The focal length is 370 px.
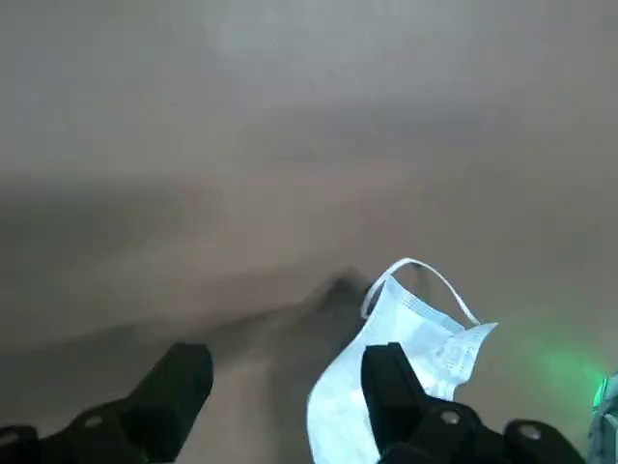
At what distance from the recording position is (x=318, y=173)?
21.6 cm

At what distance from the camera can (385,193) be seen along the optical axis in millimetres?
233

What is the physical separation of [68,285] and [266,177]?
0.12 meters

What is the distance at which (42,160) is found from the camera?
0.17m

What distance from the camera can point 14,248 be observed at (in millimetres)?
180

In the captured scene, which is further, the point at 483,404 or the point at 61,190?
the point at 483,404

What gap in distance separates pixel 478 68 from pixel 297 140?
0.400ft

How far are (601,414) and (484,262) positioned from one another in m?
0.28

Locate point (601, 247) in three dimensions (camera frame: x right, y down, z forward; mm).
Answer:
(244, 10, 313)

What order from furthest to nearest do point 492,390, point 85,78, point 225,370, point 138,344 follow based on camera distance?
point 492,390
point 225,370
point 138,344
point 85,78

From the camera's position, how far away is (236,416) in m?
0.25

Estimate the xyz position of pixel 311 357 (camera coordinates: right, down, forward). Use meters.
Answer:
(0.000, 0.082, 0.251)

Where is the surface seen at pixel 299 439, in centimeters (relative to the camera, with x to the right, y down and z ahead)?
(-0.9, 14.8, 27.0)

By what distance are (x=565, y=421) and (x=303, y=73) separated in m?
0.43

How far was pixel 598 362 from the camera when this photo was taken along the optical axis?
0.37 metres

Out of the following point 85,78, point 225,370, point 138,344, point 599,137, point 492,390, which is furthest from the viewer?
point 492,390

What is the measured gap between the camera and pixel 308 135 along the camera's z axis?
0.679ft

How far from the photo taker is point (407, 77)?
0.21 meters

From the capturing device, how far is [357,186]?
0.740ft

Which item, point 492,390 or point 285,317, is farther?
point 492,390

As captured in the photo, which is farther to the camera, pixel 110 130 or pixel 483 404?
pixel 483 404

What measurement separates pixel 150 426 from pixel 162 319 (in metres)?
0.12

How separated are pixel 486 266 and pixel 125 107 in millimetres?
256
